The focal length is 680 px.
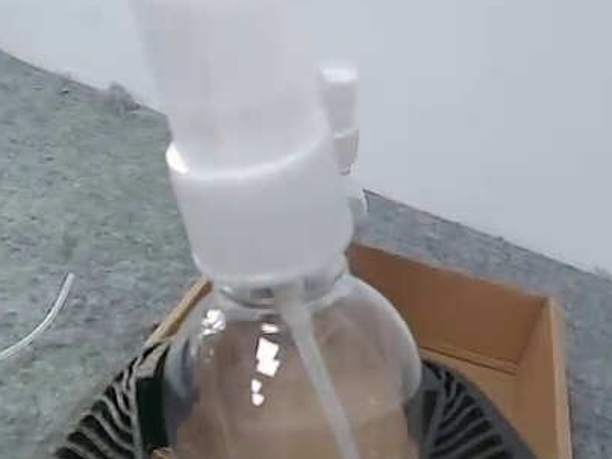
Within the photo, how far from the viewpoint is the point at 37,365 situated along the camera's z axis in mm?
309

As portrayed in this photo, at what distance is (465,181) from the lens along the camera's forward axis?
0.487 m

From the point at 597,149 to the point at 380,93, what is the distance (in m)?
0.152

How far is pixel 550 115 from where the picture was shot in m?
0.441

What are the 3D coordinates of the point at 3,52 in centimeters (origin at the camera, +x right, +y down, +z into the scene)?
(-28.5, -16.8, 65.5)

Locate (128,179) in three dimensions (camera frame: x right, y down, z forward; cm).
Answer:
(-12.2, -3.4, 47.4)

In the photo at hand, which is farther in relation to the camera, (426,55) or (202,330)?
(426,55)

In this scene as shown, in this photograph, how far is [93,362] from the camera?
1.037ft

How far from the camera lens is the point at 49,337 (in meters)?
0.327

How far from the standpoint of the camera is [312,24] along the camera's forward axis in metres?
0.495

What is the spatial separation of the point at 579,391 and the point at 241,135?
12.45 inches

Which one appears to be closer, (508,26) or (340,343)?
(340,343)

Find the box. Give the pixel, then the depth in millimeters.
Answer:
[493, 315], 337 millimeters

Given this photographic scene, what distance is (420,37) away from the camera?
46.1 centimetres

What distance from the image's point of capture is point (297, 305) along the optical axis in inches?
4.20

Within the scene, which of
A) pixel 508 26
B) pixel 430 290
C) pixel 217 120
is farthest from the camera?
pixel 508 26

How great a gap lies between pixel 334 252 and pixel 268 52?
0.033m
